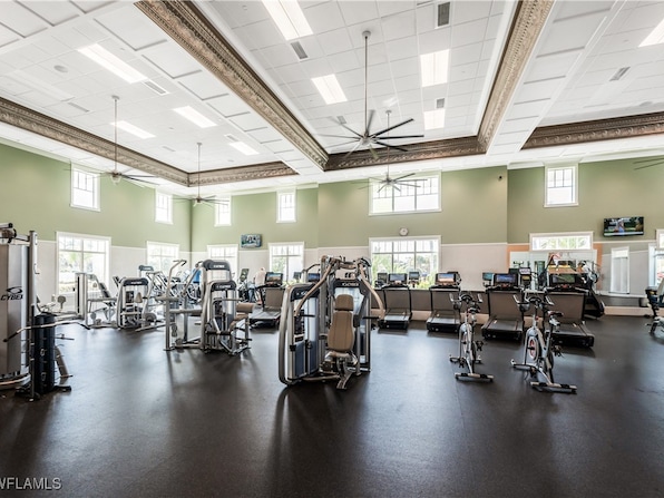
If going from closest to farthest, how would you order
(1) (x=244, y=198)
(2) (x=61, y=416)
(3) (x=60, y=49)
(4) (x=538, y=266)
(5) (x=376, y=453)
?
(5) (x=376, y=453) → (2) (x=61, y=416) → (3) (x=60, y=49) → (4) (x=538, y=266) → (1) (x=244, y=198)

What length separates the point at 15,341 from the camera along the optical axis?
13.6 feet

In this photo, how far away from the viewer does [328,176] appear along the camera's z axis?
1217 cm

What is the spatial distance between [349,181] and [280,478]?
1117cm

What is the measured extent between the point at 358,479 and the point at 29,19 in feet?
23.7

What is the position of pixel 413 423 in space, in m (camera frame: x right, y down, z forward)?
(0.84, 1.80, 3.20)

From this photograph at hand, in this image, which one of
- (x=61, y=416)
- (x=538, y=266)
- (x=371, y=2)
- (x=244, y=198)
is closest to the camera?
(x=61, y=416)

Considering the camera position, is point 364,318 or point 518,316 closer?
point 364,318

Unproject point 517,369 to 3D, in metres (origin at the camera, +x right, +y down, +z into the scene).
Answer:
(2.90, 1.87, 4.82)

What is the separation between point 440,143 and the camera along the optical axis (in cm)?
1013

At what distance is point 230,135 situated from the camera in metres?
9.53

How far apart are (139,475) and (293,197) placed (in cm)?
1238

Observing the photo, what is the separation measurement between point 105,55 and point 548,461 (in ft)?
28.8

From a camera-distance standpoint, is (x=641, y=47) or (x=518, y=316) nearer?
(x=641, y=47)

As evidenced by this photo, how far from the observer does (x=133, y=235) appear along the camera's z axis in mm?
12752

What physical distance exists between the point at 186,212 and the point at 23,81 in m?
8.95

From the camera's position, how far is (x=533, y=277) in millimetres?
10100

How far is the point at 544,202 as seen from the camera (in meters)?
11.0

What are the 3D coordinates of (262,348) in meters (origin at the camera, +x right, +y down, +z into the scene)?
(-1.39, 1.98, 6.27)

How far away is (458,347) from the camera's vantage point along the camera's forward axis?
6281 millimetres

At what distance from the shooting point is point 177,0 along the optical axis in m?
4.58

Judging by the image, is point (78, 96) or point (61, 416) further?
point (78, 96)

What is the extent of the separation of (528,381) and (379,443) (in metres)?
2.73
